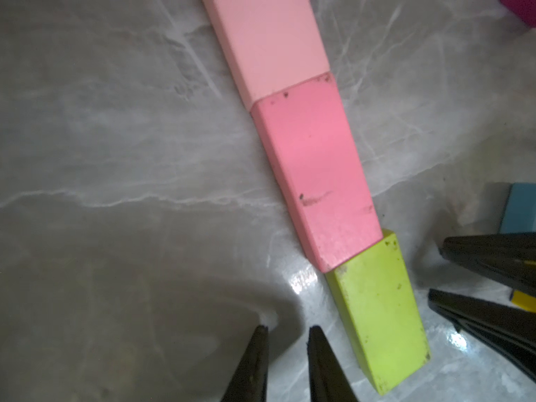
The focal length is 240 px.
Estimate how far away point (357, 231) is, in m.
0.089
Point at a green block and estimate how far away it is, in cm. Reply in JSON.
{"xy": [369, 282], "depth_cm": 9.3}
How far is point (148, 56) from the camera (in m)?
0.077
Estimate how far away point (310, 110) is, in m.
0.079
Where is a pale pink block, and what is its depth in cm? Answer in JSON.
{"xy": [299, 117], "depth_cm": 7.8}
